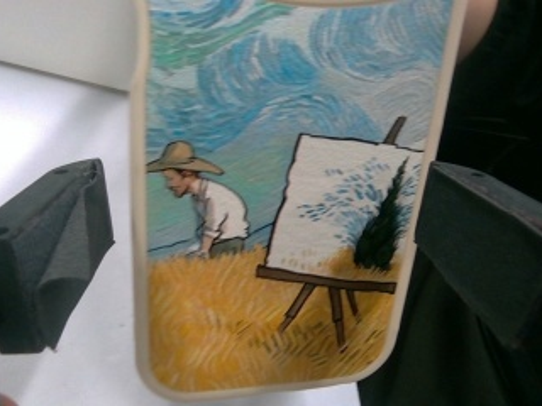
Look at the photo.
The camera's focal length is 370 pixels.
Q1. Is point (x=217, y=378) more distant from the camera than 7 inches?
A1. nope

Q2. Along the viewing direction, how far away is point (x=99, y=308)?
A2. approximately 5.8 inches

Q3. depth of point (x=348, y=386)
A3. approximately 6.1 inches

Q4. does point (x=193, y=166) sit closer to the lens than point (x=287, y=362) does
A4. yep

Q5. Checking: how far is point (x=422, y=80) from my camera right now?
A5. approximately 3.5 inches

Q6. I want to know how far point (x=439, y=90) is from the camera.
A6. approximately 3.5 inches

